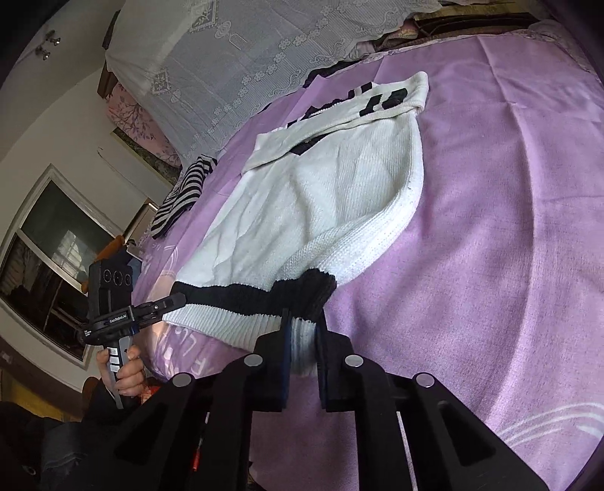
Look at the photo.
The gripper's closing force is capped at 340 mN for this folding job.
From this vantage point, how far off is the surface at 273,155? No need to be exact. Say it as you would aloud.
Fifteen inches.
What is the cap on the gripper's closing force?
The closing force is capped at 340 mN.
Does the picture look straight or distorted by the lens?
Distorted, with a wide-angle look
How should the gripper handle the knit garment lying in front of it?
Pinch the fabric gently and move it slowly so the knit doesn't snag or stretch.
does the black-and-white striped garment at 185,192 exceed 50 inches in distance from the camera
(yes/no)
No.
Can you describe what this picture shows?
A black two-fingered gripper is at the edge of a white knit garment with black bands, laid on a purple sheet, while a hand holds another black device at the left.
